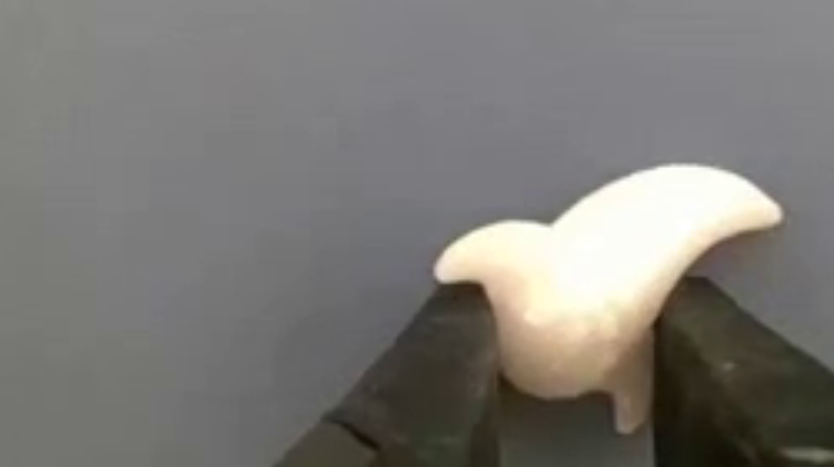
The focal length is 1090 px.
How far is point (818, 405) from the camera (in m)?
0.077
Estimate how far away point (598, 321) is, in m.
0.096
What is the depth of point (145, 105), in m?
0.101
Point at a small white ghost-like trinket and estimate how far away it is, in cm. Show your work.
Location: (608, 275)
Edge pixels: (515, 381), (657, 167)
Apparent size = √((657 − 515)² + (381 − 167)²) = 257 px
Actual size ≈ 2.4 cm
Distance from the camera = focal length × actual size / apparent size = 1090 × 2.4 / 257 = 10.2 cm
